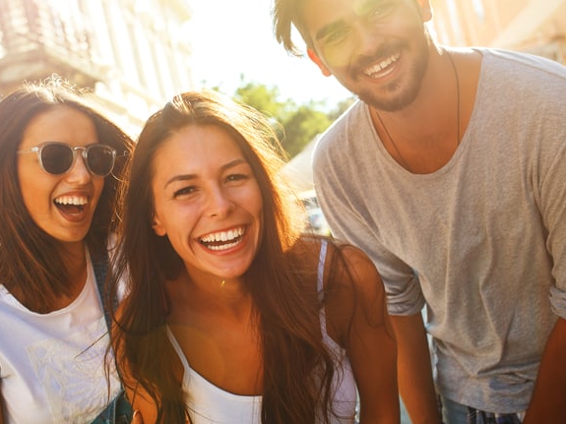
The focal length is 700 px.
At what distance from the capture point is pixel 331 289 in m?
2.12

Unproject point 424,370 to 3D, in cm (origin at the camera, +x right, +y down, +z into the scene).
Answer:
(48, 54, 239)

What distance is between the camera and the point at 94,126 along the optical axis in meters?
2.53

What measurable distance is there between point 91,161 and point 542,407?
1.65 meters

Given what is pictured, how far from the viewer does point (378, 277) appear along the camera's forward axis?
2136mm

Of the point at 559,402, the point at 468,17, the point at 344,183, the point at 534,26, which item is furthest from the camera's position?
the point at 468,17

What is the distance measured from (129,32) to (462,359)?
857 inches

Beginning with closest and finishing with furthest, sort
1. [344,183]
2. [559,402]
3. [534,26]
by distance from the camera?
[559,402], [344,183], [534,26]

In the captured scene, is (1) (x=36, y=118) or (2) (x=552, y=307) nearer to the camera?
(2) (x=552, y=307)

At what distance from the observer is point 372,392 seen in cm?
212

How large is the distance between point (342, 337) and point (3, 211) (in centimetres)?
123

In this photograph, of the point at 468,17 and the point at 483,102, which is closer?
the point at 483,102

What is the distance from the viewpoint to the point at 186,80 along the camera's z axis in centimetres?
3118

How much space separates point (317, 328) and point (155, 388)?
0.51 m

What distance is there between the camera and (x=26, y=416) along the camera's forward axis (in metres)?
2.09

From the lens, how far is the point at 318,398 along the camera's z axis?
2.06m

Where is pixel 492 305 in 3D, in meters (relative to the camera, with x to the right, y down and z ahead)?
(0.61, 0.27, 2.04)

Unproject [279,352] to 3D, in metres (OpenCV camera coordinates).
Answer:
(-0.01, 0.42, 2.06)

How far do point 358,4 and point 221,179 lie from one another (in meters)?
0.65

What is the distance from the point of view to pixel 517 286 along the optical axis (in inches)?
79.9

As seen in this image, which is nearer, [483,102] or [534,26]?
[483,102]

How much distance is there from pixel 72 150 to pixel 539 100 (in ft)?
4.98

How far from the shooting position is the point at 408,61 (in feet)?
6.62
